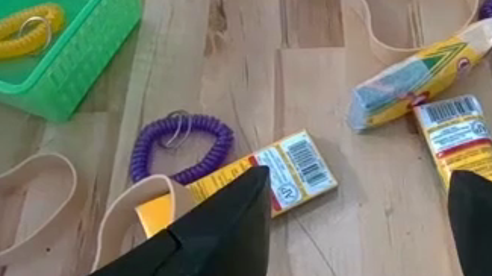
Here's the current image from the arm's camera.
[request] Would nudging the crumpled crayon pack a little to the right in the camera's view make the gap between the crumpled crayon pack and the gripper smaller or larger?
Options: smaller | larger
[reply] larger
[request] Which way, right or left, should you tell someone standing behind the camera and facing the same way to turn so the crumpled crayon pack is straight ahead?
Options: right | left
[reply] right
